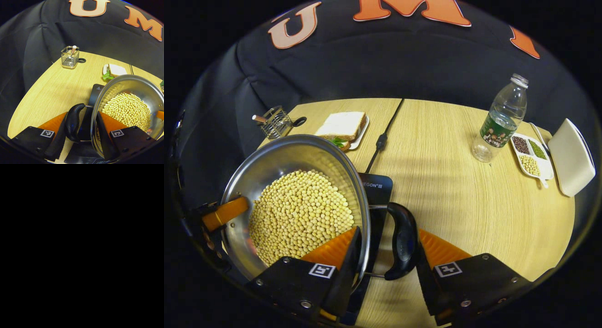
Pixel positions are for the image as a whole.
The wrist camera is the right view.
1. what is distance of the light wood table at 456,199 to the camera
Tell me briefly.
That's 24.6 cm.
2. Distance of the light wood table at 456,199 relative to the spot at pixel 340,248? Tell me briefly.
Approximately 22.9 cm.
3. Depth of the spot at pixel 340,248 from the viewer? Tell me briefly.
The spot at pixel 340,248 sits about 9.8 cm away.
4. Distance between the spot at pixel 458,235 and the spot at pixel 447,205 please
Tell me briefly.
About 7.0 cm, straight-line.
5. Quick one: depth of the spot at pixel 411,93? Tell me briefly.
The depth is 50.6 cm.
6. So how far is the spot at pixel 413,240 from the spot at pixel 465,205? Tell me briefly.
roughly 18.5 cm
